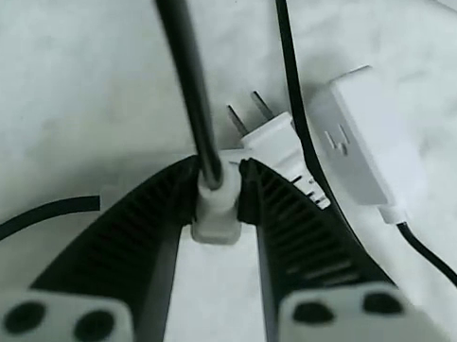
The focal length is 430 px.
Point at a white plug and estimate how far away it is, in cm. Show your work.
Position in the image: (372, 151)
Opposite edges: (334, 79), (404, 215)
Size in pixels = sqrt((404 - 334)**2 + (215 - 79)**2) = 153 px
True size ~ 5.3 cm
Depth = focal length * true size / size in pixels = 430 * 5.3 / 153 = 14.9 cm
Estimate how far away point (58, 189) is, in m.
0.160
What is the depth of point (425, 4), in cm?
19.6
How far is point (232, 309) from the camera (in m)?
0.156
